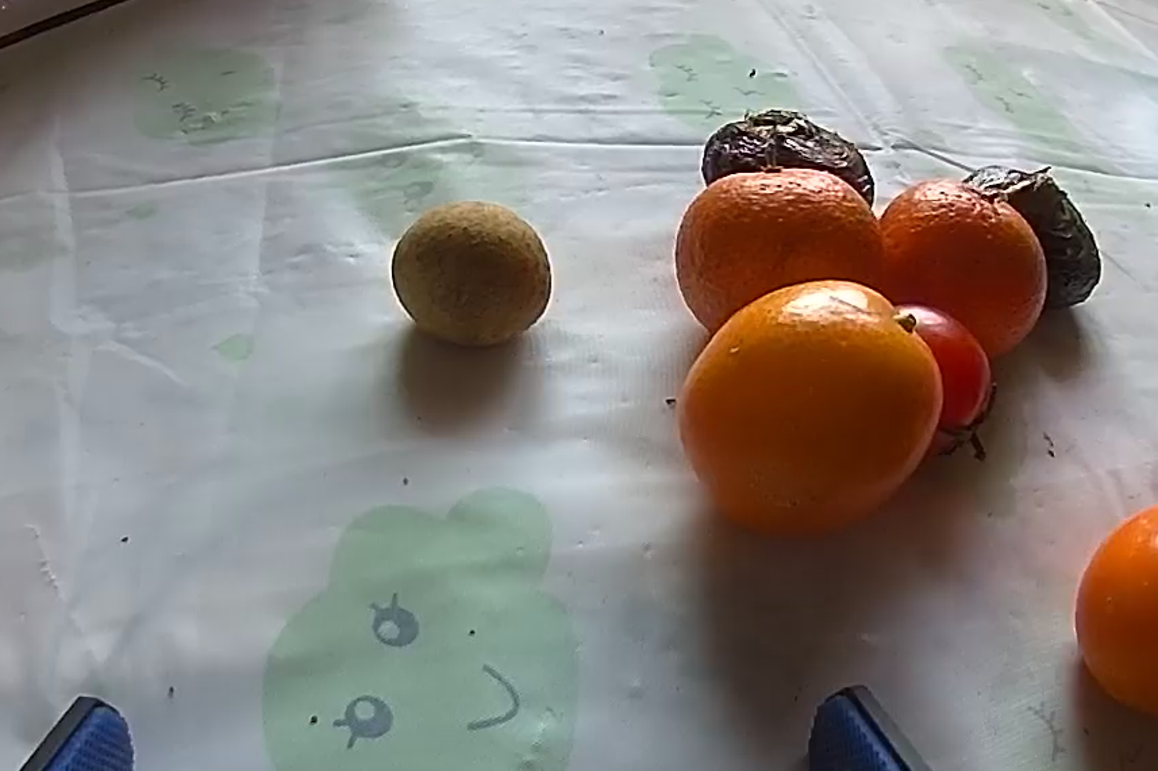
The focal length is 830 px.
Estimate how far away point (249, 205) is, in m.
0.185
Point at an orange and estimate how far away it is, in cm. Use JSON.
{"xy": [812, 407], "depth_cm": 10.8}
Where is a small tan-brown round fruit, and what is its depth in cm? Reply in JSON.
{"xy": [474, 278], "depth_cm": 14.3}
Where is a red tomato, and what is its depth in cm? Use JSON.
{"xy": [962, 363], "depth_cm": 12.6}
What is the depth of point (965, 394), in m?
0.125
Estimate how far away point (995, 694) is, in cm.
11.3
